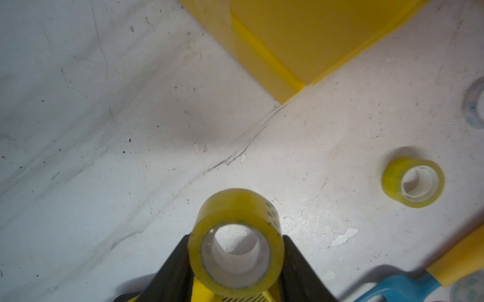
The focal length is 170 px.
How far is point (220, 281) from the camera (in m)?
0.08
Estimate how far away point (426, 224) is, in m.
0.19
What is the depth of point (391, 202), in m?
0.19
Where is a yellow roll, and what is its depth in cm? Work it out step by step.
Position in the image: (249, 206)
Edge pixels: (188, 243), (283, 243)
Apparent size = 283 - 188 = 95 px
Physical size ≈ 4.3 cm
Distance = focal length * physical size / apparent size = 170 * 4.3 / 95 = 7.7 cm
